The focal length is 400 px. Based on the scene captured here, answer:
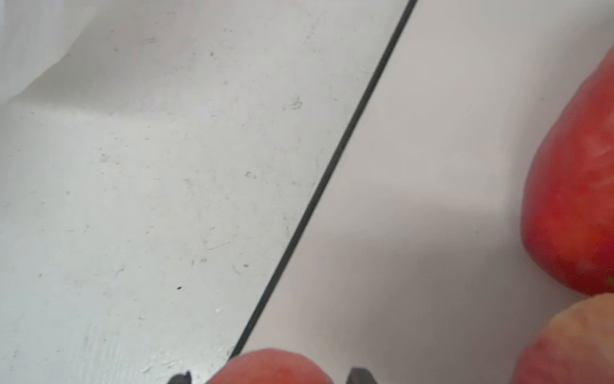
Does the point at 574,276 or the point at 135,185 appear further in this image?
the point at 135,185

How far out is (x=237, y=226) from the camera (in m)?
0.173

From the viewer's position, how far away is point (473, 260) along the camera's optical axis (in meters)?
0.147

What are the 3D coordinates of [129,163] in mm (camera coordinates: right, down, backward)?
(-89, -13, -187)

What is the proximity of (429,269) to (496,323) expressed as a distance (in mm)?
23

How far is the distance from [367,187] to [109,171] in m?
0.124

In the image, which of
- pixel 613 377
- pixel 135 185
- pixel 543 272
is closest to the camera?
pixel 613 377

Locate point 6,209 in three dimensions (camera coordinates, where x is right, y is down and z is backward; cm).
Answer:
(-16.7, 1.0, -19.6)

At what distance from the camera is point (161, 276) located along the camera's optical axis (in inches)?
6.91

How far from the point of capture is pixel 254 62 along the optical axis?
183mm

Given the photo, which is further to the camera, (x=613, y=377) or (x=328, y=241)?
(x=328, y=241)

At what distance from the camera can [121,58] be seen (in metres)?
0.199

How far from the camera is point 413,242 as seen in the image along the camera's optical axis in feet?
0.502

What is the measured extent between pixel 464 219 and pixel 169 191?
120 millimetres

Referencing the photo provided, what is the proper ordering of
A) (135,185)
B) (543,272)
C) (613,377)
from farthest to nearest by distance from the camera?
(135,185) > (543,272) > (613,377)

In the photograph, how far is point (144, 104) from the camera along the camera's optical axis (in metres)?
0.191

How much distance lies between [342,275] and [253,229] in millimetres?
40

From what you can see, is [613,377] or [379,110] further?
[379,110]

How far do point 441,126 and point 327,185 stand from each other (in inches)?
1.83

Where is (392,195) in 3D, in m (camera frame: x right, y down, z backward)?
(0.030, 0.001, -0.159)

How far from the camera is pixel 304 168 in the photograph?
171 millimetres

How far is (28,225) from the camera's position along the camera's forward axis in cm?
19.3

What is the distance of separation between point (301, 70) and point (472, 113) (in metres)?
0.069
